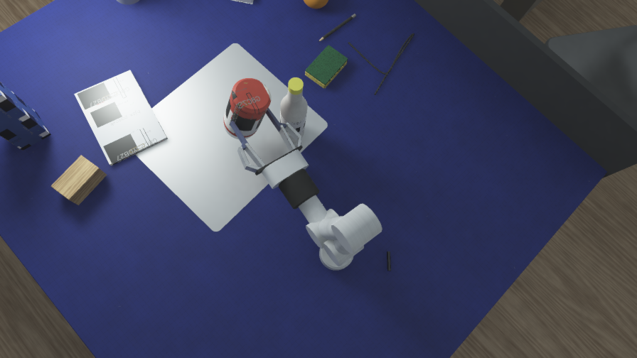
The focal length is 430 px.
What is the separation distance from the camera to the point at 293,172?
2.896 ft

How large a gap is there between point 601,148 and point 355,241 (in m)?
0.790

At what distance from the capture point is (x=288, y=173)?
879mm

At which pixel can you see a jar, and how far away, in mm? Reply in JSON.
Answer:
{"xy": [247, 106], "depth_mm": 843}

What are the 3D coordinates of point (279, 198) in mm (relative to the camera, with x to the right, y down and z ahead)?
(-92, 46, 1019)

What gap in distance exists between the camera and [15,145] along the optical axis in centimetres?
97.0

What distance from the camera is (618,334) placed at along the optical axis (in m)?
1.685

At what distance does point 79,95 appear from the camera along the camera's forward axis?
3.416 ft

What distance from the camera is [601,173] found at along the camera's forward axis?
111.9cm

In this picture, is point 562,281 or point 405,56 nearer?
point 405,56

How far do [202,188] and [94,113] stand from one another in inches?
12.71

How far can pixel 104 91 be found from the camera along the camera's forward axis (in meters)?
1.051

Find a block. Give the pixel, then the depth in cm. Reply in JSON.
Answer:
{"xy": [79, 180], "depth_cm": 94.0}

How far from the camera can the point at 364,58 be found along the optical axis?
1156 millimetres

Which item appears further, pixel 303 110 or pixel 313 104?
pixel 313 104

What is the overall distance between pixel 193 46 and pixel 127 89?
0.201 m

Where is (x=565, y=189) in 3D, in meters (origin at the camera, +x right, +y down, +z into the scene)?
(0.630, 0.026, 1.096)

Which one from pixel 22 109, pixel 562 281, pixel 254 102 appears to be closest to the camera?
pixel 254 102

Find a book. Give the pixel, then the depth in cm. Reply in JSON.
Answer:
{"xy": [120, 117], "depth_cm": 103.4}

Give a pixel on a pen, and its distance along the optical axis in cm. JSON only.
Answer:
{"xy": [338, 27], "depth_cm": 117.2}

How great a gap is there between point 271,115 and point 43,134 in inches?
21.39
